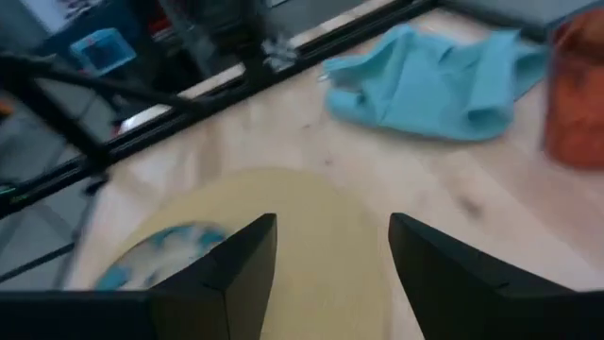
Give the two-axis move, ignoring depth, that centers the gripper on the cloth near 432,88. Answer in a sentence.
=> 5.6 in right and 0.9 in up should do it.
If we only count the gripper's forward direction, how far is the cloth near 432,88 from the fingertips? Tell me briefly.
=> Around 10.9 in forward.
